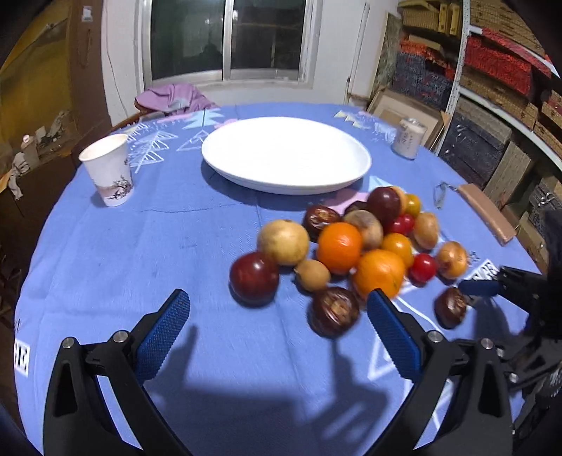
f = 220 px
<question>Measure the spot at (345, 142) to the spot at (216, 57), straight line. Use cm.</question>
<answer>131 cm</answer>
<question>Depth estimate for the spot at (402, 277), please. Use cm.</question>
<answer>15 cm</answer>
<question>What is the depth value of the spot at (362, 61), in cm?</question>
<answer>113 cm</answer>
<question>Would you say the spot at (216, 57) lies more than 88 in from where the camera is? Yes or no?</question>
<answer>no</answer>
